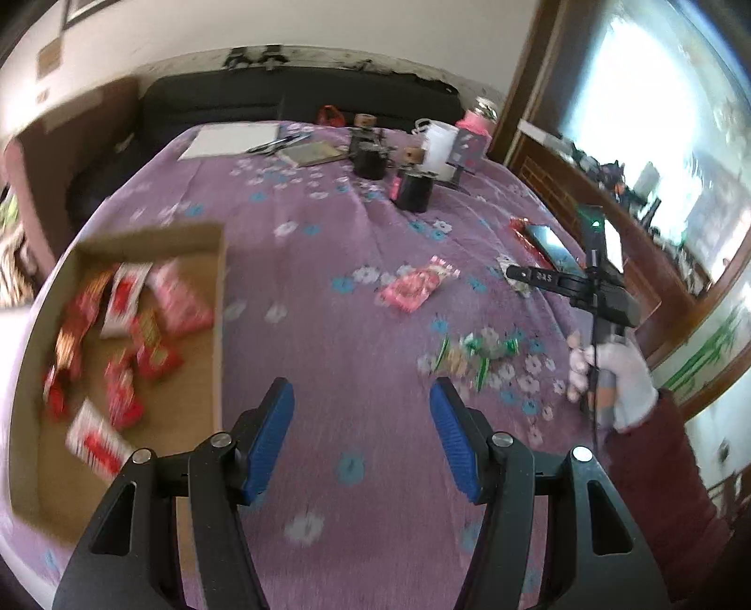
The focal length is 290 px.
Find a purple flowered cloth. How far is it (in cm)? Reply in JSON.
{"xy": [328, 291], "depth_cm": 27.9}
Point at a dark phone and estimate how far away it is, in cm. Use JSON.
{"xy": [554, 247], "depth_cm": 43.0}
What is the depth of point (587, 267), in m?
0.22
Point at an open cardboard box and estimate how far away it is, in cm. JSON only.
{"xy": [206, 338], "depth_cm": 21.6}
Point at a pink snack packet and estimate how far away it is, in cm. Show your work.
Position in the image: (413, 289)
Edges: (408, 272), (429, 296)
Size in pixels = sqrt((429 - 408)^2 + (296 - 272)^2) = 32 px
Actual size ≈ 3.5 cm
Depth = focal length * actual size / size in pixels = 290 * 3.5 / 32 = 31.7 cm
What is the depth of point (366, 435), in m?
0.20
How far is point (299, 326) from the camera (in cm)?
24.8
